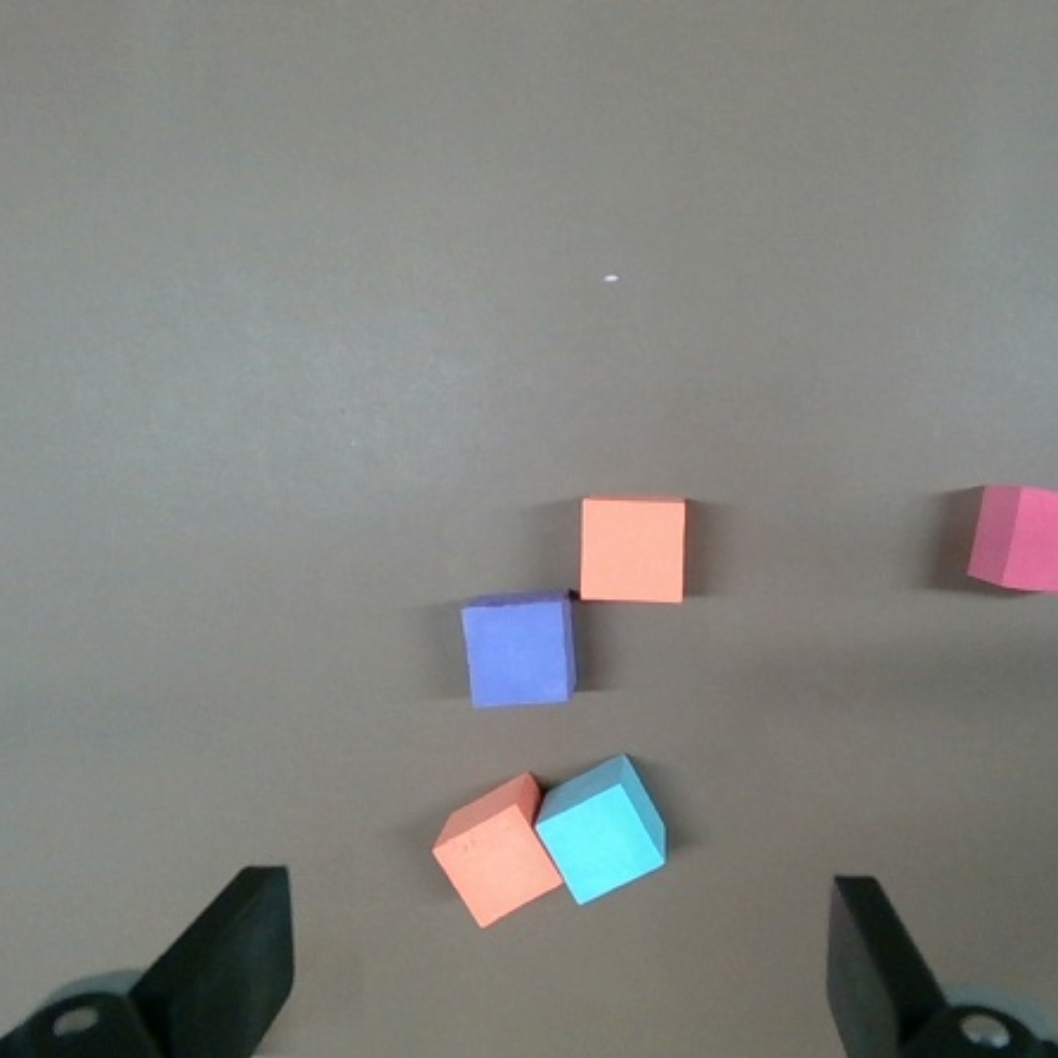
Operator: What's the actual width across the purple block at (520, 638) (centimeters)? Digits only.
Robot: 6.4
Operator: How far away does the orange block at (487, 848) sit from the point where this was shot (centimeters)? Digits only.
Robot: 56.9
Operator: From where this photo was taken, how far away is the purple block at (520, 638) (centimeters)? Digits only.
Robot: 55.1
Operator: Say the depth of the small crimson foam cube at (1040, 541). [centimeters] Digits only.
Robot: 53.2
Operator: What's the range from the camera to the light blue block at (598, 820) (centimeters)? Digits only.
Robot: 56.3
